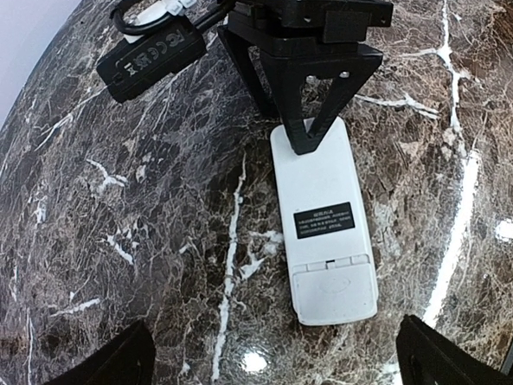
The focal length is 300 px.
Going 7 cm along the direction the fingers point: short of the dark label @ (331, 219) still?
yes
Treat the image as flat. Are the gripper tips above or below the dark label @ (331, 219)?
below
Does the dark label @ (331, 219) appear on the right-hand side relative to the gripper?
yes
